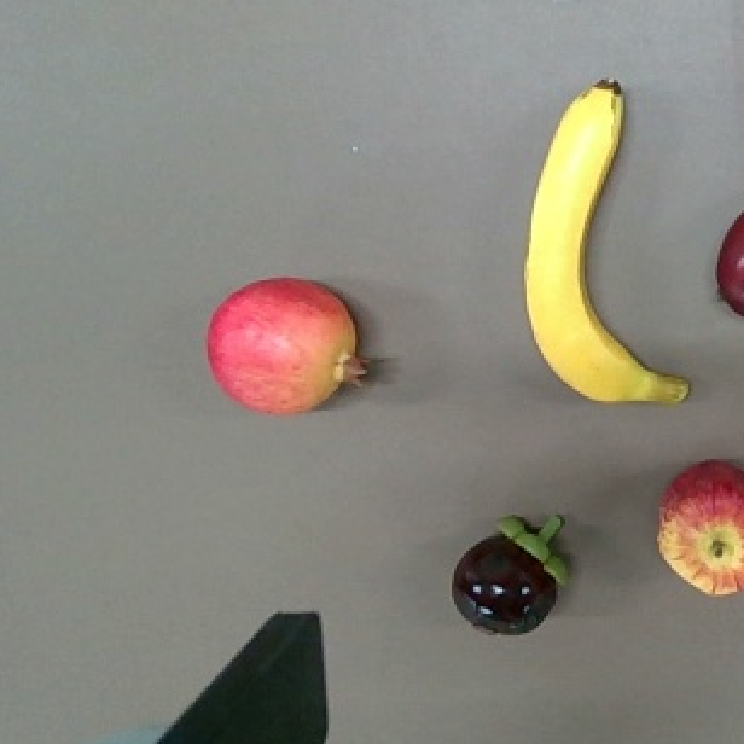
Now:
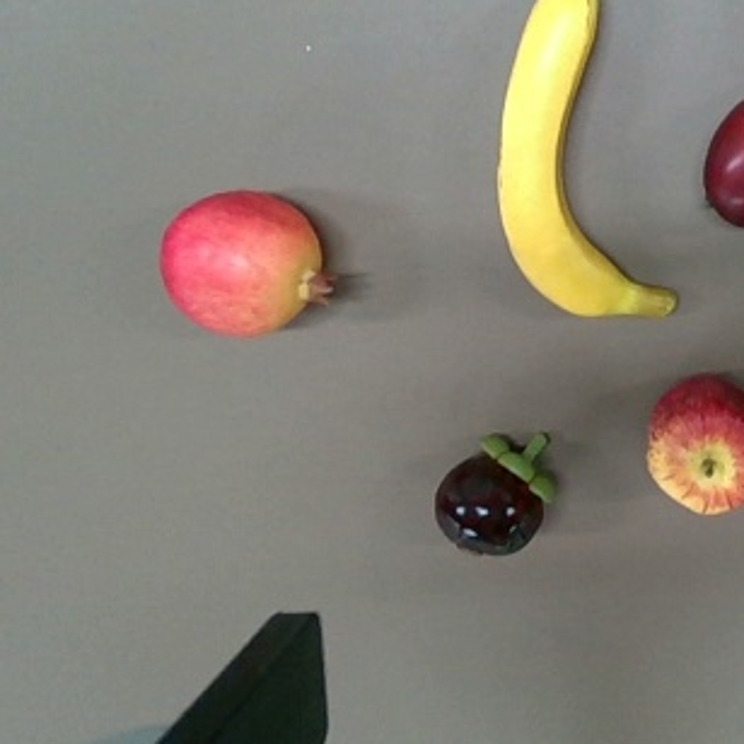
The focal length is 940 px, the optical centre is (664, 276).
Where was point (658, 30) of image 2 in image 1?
[676, 138]
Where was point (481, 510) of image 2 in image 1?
[497, 589]
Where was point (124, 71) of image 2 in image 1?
[185, 167]
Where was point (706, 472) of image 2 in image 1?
[715, 553]
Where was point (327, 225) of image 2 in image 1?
[363, 312]
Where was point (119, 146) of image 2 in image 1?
[175, 235]
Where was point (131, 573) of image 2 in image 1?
[151, 649]
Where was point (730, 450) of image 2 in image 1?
[739, 531]
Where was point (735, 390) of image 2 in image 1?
[743, 475]
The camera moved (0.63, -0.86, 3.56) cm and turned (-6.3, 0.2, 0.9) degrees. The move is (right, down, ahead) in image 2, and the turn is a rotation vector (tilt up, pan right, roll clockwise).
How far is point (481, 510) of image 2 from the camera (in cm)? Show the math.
Match in image 1: (497, 589)
Lens distortion: small
With the camera's turn undone = (497, 589) rotated by (6.3, -0.2, -0.9) degrees = (503, 480)
Shift in y = 480 − 510 = -30 px
Pixels from centre = 480 − 276 = 204 px
Depth = (focal length × move down − pixels from centre × move ahead) ÷ shift = (940 × (-0.86) − 204 × 3.56) ÷ (-30) = (-808.4 − 726.24) ÷ (-30) = -1534.64 ÷ (-30) = 51.2 cm
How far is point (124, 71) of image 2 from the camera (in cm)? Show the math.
Match in image 1: (185, 167)
Lens distortion: small
With the camera's turn undone = (185, 167) rotated by (6.3, -0.2, -0.9) degrees = (169, 68)
Shift in x = 169 − 124 = 45 px
Pixels from centre = 169 − 664 = -495 px
Depth = (focal length × move right − pixels from centre × move ahead) ÷ shift = (940 × 0.63 − (-495) × 3.56) ÷ 45 = (592.2 − (-1762.2)) ÷ 45 = 2354.4 ÷ 45 = 52.3 cm
